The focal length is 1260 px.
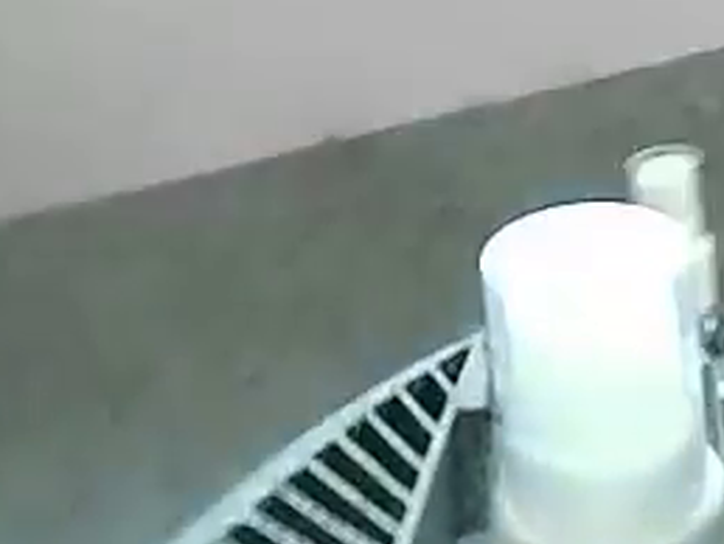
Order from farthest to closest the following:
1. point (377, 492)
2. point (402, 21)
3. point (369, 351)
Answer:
point (402, 21)
point (369, 351)
point (377, 492)

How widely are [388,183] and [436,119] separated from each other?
43 mm

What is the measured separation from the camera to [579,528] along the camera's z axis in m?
0.119

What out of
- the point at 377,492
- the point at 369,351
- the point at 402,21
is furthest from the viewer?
the point at 402,21

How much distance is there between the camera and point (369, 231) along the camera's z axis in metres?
0.527

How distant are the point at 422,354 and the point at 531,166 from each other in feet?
0.337

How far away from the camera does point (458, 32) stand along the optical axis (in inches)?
21.05

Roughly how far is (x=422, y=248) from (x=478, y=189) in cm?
3.8

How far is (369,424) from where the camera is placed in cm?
12.2

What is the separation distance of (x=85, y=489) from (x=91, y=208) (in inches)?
5.77

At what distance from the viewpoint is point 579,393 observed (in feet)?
0.376

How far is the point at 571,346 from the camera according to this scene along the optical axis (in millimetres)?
114

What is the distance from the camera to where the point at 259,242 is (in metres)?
0.539

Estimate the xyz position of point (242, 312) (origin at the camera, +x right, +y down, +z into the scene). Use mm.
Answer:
(-46, 16, 515)

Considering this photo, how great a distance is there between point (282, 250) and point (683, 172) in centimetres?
24.9

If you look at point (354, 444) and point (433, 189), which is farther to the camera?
point (433, 189)

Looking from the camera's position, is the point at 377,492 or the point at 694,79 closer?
the point at 377,492

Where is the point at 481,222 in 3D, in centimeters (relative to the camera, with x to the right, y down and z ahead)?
(4.8, -2.0, 51.4)

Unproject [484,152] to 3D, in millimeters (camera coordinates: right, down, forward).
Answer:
(52, -51, 541)

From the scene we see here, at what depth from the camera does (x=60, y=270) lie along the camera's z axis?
0.556 metres

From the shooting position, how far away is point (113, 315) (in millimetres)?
531

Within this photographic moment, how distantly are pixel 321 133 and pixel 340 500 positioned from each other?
0.465 meters
